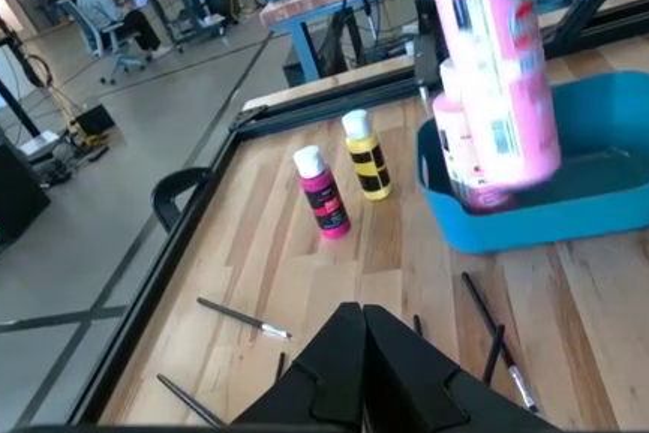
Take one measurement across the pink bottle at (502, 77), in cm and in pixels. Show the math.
Real size ~ 4.1 cm
Edge pixels: (465, 84), (543, 70)
Apparent size = sqrt((543 - 465)**2 + (84 - 70)**2) = 79 px
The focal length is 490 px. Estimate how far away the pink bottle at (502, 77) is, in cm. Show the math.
Depth = focal length * real size / apparent size = 490 * 4.1 / 79 = 25.4 cm
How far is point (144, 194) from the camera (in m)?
3.026
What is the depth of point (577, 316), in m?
0.349
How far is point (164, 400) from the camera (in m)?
0.425
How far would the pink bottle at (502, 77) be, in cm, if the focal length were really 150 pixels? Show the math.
Depth = focal length * real size / apparent size = 150 * 4.1 / 79 = 7.8 cm
